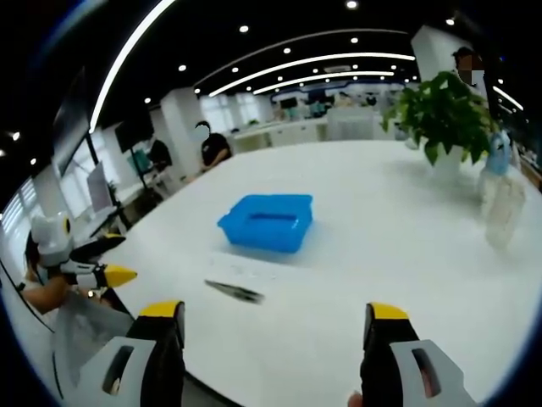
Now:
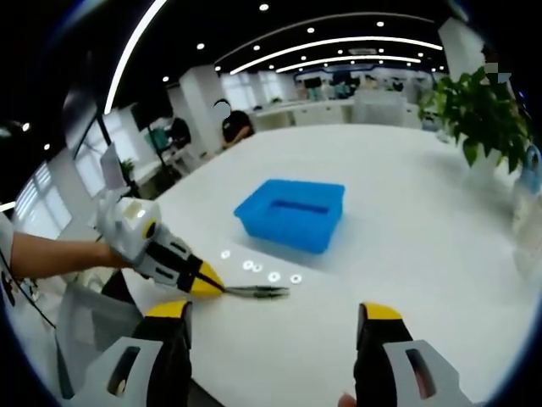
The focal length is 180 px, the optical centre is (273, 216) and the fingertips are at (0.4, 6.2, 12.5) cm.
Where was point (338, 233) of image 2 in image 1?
[309, 236]
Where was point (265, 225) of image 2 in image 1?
[245, 234]
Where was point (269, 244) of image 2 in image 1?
[249, 249]
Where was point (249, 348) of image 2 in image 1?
[237, 341]
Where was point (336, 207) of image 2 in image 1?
[306, 213]
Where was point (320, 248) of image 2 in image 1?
[293, 248]
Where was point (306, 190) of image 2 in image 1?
[279, 202]
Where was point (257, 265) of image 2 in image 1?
[240, 269]
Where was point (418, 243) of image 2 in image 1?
[385, 238]
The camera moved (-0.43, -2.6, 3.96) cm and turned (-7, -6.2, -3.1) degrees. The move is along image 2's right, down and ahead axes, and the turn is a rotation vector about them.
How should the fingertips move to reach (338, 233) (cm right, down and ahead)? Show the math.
Match in image 1: (309, 236)
Lens distortion: small
With the camera's turn undone = (309, 236) rotated by (7, 6.2, 3.1) degrees = (329, 217)
Disparity in y = 217 - 233 = -16 px
Pixels from centre = 217 - 216 = 1 px
Depth = (focal length * move down - pixels from centre * move ahead) / disparity = (180 * (-2.6) - 1 * 3.96) / (-16) = (-468 - 3.96) / (-16) = -471.96 / (-16) = 29.5 cm
Right of the camera: about 11.2 cm
Down from the camera: about 3.0 cm
Offset = (right, down, depth) - fingertips = (11.2, 3.0, 29.5) - (0.4, 6.2, 12.5) = (10.8, -3.2, 17.0) cm
Would closing now pinch that exact spot? no
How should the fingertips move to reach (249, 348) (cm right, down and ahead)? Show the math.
Match in image 1: (237, 341)
Lens distortion: too large to triangulate
Depth: about 17.6 cm
Right of the camera: about -3.0 cm
Down from the camera: about 16.2 cm
Offset = (right, down, depth) - fingertips = (-3.0, 16.2, 17.6) - (0.4, 6.2, 12.5) = (-3.4, 10.0, 5.1) cm
Would closing now pinch that exact spot? no
